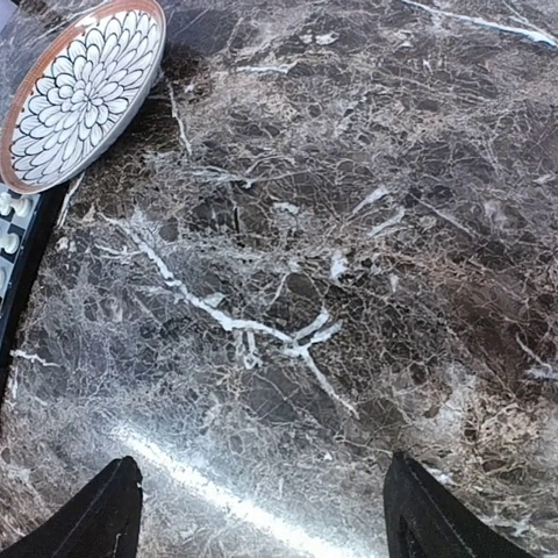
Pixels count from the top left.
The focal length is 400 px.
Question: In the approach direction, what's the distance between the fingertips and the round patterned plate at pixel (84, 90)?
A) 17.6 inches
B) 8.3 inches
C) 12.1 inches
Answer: C) 12.1 inches

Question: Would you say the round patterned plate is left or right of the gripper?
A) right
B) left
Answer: B) left

